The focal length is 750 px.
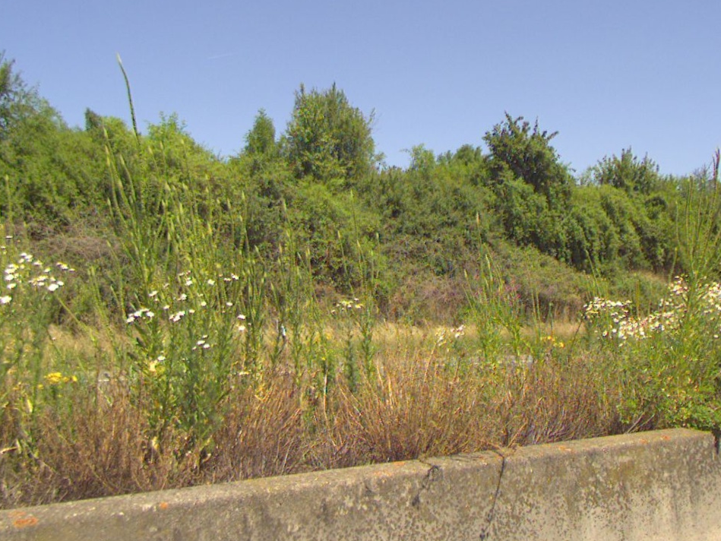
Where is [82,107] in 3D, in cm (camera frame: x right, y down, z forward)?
(-1305, -736, 3456)

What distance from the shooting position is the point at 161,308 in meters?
2.72

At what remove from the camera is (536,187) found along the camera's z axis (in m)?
39.0

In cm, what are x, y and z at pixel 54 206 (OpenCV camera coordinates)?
(-1061, -214, 2544)

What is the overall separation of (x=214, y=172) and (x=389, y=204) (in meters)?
8.49

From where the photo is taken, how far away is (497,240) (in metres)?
35.7

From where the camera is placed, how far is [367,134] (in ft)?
130

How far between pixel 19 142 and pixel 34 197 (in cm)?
250

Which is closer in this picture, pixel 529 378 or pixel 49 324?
pixel 529 378

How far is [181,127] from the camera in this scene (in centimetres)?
3418

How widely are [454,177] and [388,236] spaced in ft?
27.9

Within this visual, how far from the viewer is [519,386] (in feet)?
12.2

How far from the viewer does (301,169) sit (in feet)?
110

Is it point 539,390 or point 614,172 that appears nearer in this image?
point 539,390

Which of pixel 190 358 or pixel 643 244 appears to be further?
pixel 643 244

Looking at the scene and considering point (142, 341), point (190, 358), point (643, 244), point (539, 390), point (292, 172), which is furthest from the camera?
point (643, 244)

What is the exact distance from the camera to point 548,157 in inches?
1503

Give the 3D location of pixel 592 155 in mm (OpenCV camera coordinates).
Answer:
(14219, -6781, 46874)

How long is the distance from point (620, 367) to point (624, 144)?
44231 millimetres

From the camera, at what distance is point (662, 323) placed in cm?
437

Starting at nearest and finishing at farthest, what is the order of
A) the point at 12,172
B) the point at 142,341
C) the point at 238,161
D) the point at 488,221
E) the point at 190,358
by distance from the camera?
1. the point at 190,358
2. the point at 142,341
3. the point at 12,172
4. the point at 238,161
5. the point at 488,221

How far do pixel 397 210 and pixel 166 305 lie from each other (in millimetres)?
30335

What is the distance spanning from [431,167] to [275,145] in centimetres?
820
